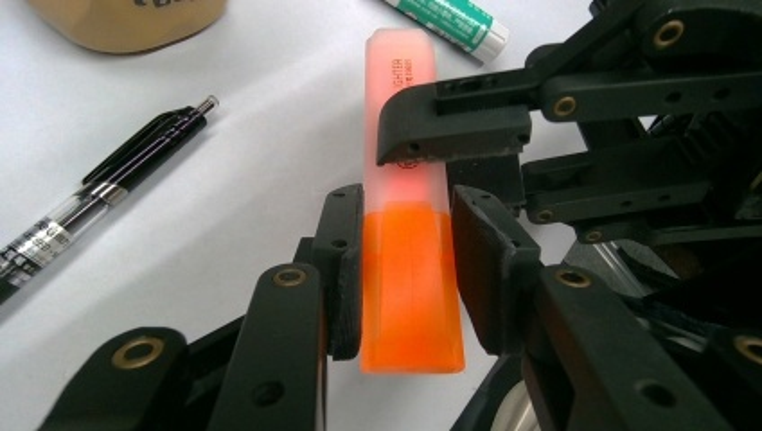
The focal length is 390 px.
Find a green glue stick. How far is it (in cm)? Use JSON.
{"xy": [453, 18], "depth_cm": 23.2}
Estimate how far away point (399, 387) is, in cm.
16.6
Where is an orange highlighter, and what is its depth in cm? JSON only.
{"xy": [410, 304], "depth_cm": 8.4}
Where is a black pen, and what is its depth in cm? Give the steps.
Pixel: (146, 149)
Edges: (87, 177), (112, 205)
Size in pixels = √((112 − 87)² + (205 − 177)²) = 38 px
Actual size ≈ 1.3 cm
Distance = focal length × actual size ÷ size in pixels = 390 × 1.3 ÷ 38 = 13.3 cm
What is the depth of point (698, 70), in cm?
9.3
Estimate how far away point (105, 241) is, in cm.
13.9
